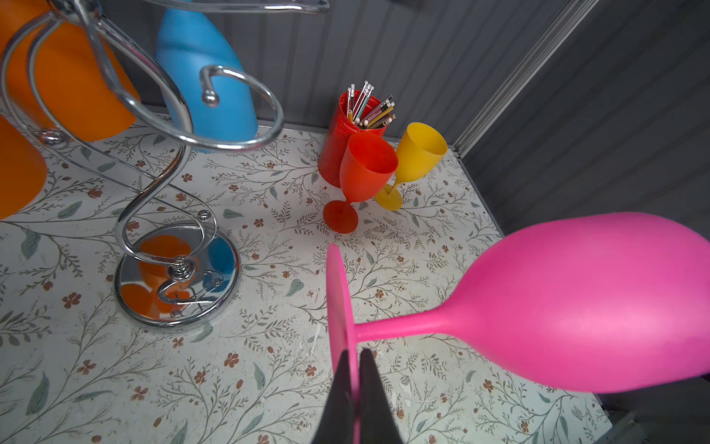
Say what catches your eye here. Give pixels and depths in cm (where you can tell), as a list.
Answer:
- pink wine glass (575, 304)
- red cup (333, 141): 47.3 cm
- wine glass rack (178, 269)

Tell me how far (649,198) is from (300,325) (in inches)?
26.98

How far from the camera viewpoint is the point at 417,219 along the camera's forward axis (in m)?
0.58

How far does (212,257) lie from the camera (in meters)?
0.36

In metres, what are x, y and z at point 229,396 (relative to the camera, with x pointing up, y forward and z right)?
(-0.199, 0.304, -0.154)

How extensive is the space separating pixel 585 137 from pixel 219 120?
28.96 inches

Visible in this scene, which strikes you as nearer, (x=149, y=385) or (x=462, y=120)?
(x=149, y=385)

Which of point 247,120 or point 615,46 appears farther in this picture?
point 615,46

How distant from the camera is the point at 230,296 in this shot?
35.4 centimetres

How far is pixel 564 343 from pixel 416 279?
1.385 feet

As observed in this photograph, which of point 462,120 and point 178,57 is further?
point 462,120

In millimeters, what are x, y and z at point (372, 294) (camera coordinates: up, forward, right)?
(-120, 444, 30)

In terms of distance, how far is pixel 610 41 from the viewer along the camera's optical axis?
52.5 centimetres

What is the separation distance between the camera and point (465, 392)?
41.3 cm

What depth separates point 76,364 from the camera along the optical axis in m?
0.27

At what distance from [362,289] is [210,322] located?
0.23 meters

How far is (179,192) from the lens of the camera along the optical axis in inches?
16.31

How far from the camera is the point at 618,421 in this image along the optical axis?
49.0 cm
